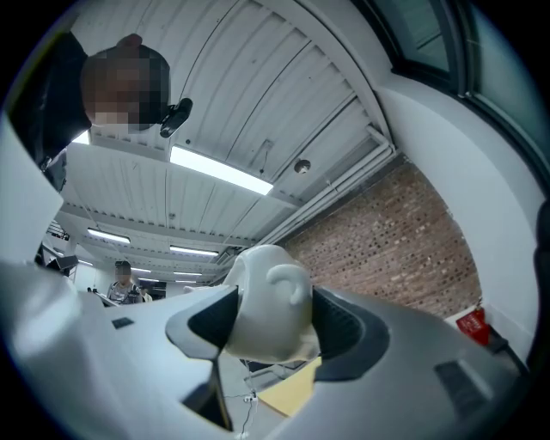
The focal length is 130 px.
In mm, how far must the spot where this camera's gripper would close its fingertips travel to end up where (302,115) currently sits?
1672

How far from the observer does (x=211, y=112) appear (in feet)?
3.242

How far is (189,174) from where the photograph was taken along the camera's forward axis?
1.520m

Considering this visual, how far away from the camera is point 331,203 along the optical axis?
2.106 metres

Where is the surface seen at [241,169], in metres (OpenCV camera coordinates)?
(-0.365, -0.554, 1.308)

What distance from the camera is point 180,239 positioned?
2476 mm

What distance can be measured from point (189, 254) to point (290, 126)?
4274 millimetres

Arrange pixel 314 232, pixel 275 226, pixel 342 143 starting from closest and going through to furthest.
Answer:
pixel 342 143, pixel 314 232, pixel 275 226

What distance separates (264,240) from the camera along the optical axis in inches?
111.55

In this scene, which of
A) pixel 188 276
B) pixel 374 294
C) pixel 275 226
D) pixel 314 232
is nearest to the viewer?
pixel 374 294

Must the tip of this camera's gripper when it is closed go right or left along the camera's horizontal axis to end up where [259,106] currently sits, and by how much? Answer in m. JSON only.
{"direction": "left", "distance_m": 0.155}

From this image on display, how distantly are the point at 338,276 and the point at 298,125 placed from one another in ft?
7.007

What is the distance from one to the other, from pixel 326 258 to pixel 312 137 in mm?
1809

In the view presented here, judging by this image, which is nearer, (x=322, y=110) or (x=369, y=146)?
(x=322, y=110)

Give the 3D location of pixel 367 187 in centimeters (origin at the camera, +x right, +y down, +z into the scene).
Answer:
(139.6, -51.5, 170.9)

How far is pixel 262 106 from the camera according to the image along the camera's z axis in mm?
1055

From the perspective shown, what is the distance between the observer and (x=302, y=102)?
1.073 meters

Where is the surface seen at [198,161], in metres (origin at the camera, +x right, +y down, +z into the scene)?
(-0.748, -0.586, 1.084)

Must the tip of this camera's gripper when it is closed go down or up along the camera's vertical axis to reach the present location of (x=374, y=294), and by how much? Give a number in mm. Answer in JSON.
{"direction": "down", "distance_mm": 905}

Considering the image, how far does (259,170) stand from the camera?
1740 millimetres

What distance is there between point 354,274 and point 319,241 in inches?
31.62

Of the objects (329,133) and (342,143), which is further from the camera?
(342,143)

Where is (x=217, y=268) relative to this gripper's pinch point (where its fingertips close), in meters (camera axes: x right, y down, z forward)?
(-2.041, 1.610, 4.090)

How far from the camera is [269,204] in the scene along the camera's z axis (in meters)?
2.425

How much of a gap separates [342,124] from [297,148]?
0.669 m

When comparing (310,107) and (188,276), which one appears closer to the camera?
(310,107)

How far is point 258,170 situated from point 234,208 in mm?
918
